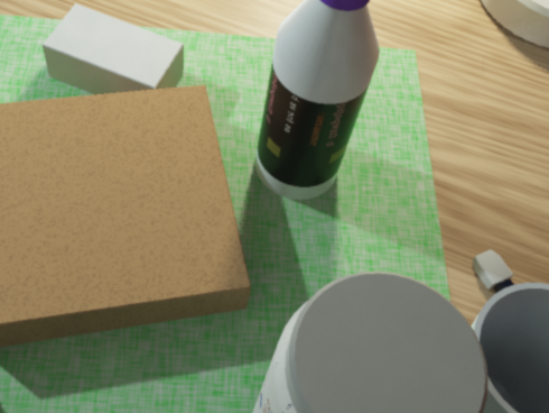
how far the plug at x=492, y=271 from the box at x=96, y=216
Measure in metres. A rough figure will do.

0.25

Need the camera-distance difference: the point at x=182, y=147 minus the cup at x=541, y=370. Measure in metres. A rough figure will do.

0.06

What's the camera's distance to the plug at x=492, y=271, in metres? A rough figure will do.

0.44

Give me the depth of the bottle at x=318, y=80. Measure in metres. A rough figure will do.

0.37

Distance from the point at x=368, y=18 to the cup at x=541, y=370, in metres? A rough figure will do.

0.21

Need depth of the point at x=310, y=121 from the camera. Measure in metres. A rough figure will do.

0.39

How far from the camera would you say the point at x=276, y=333 is, in metres? A rough figure will do.

0.41

